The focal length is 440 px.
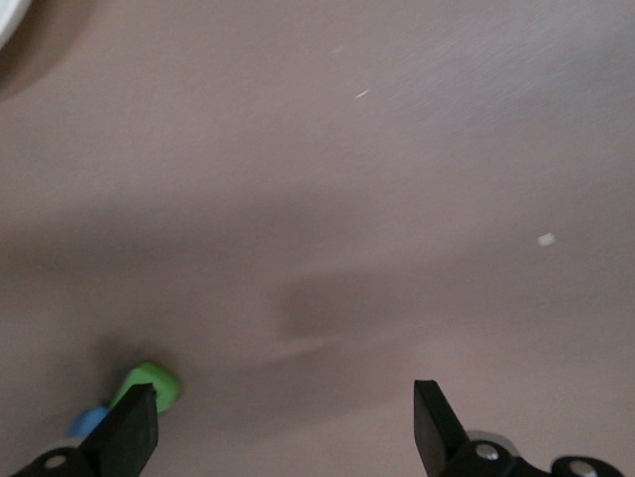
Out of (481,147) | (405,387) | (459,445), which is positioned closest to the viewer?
(459,445)

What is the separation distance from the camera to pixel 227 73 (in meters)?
0.20

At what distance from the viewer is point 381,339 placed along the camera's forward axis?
8.46 inches

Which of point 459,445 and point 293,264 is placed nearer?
point 459,445

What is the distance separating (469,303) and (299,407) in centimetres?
9.9

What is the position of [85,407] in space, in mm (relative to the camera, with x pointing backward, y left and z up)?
(-228, 122, -89)

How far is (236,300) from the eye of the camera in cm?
21.4

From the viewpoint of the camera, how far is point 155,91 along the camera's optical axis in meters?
0.20

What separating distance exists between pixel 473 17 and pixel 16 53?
20.8 centimetres

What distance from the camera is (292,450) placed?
0.744 ft

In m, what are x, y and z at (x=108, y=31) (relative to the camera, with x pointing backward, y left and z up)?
(-0.195, 0.095, 0.095)

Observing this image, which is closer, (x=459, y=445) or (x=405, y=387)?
(x=459, y=445)

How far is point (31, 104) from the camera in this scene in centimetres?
20.2

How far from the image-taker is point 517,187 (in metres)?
0.20

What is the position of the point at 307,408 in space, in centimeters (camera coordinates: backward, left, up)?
(-22.3, 0.5, -8.6)

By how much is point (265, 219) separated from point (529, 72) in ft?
0.45

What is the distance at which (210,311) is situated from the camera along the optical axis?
21.6 cm

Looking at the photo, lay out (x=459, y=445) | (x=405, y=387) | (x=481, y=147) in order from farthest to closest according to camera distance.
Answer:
(x=405, y=387)
(x=481, y=147)
(x=459, y=445)

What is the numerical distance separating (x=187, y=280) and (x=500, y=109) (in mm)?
166

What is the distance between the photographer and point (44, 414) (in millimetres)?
230

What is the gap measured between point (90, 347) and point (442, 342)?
6.98 inches

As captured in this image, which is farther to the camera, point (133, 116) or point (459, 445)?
point (133, 116)

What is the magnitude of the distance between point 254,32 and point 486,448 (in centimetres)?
18.1
